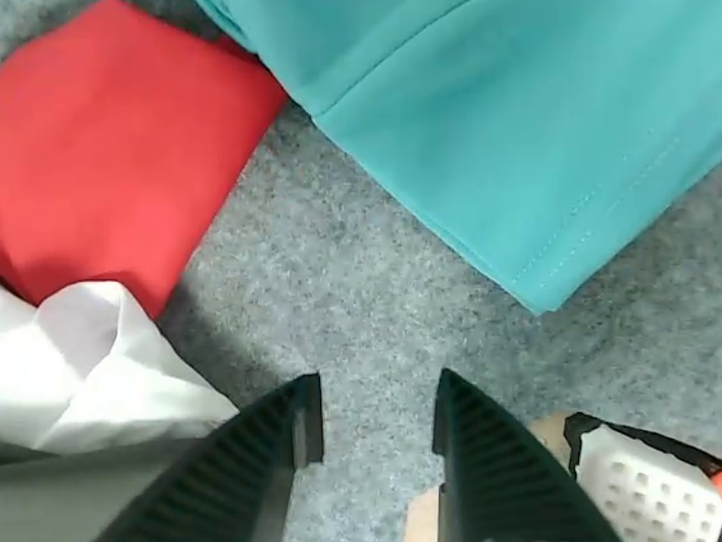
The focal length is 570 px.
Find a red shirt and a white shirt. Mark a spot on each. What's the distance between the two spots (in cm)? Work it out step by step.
Red shirt: at (89, 139), depth: about 14.4 cm
White shirt: at (64, 356), depth: about 14.6 cm
Offset in the image plane: about 5.5 cm
Depth offset = 14.6 - 14.4 = 0.2 cm
Straight-line distance = sqrt(offset in the image plane^2 + depth offset^2) = sqrt(5.5^2 + 0.2^2) = 5.5 cm
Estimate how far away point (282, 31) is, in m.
0.144
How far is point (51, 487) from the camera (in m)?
0.143
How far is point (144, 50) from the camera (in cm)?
14.1
